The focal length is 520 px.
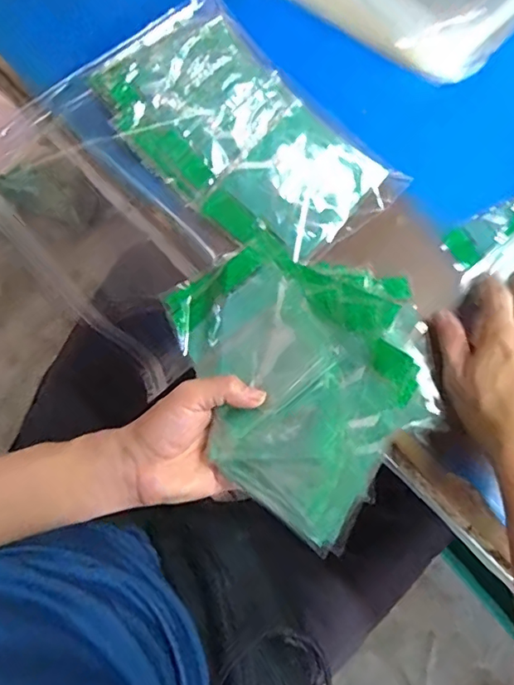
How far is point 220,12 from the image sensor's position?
0.487m

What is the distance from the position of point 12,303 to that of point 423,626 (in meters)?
1.097

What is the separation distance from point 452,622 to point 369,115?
3.152 ft

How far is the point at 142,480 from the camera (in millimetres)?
394

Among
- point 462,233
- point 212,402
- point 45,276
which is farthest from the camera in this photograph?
point 45,276

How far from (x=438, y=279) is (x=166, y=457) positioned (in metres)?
0.276

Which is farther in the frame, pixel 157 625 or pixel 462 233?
pixel 462 233

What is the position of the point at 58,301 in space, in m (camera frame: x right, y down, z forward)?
(-0.468, -0.099, 1.197)

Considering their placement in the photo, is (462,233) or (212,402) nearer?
(212,402)

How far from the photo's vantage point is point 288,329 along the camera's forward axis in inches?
15.96

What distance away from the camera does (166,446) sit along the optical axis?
39.3 centimetres

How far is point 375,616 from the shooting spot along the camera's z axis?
2.051 feet

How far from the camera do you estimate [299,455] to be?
1.235ft

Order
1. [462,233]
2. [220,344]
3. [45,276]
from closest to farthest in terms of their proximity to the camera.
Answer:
1. [220,344]
2. [462,233]
3. [45,276]

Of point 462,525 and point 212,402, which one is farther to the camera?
point 462,525

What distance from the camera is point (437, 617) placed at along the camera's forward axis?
104.7cm

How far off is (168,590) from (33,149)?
1.059 m

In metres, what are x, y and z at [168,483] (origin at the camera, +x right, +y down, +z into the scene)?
(-0.067, 0.105, 0.398)

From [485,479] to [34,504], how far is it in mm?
341

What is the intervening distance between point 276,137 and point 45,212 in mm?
933

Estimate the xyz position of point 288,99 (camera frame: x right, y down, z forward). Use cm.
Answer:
(2.9, -22.4, 45.9)

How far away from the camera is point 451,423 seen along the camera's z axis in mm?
416

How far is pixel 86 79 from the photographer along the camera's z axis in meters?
0.477
